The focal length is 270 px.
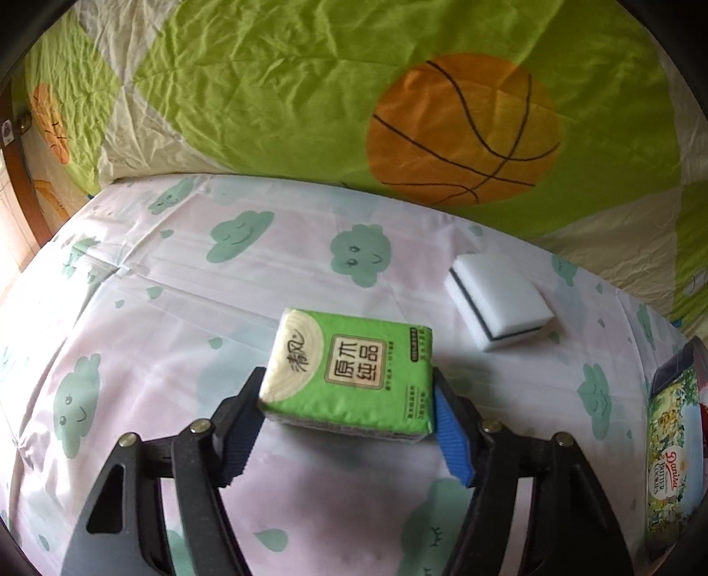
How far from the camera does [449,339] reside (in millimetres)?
151

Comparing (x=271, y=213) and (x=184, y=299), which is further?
(x=271, y=213)

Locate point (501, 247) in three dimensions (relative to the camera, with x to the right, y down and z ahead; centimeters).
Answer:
(14.4, -5.1, 21.8)

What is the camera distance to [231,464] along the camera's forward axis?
0.07 metres

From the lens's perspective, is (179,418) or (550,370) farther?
(550,370)

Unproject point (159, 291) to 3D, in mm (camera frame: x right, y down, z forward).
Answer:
(-124, -7, 149)

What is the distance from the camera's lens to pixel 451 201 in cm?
22.0

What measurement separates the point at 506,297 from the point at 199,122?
27.6 centimetres

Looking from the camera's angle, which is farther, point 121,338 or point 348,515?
point 121,338

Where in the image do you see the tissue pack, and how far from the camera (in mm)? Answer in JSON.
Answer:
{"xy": [350, 377], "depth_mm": 98}

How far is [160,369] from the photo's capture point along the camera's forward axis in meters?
0.12

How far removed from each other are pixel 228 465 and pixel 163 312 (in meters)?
0.12

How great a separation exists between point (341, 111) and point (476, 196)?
0.14m

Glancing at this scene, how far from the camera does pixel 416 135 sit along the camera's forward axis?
0.17 meters

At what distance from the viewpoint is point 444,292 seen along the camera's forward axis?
175 mm

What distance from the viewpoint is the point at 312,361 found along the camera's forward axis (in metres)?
0.10

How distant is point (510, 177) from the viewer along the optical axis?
179 mm

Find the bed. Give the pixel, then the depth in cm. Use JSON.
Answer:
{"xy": [186, 310], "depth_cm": 14.3}

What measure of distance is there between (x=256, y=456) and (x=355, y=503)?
0.155ft
